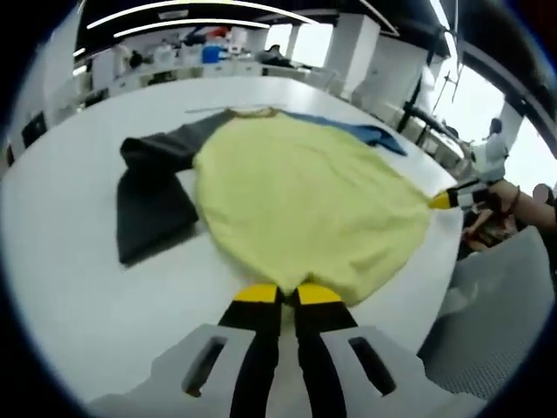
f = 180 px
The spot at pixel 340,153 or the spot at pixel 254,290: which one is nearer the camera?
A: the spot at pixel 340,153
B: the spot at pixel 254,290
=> B
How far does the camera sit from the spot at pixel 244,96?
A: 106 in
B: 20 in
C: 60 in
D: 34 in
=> B
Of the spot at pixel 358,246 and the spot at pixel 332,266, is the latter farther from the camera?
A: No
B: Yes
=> A
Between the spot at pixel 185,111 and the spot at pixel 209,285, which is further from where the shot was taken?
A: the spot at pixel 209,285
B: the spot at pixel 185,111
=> B
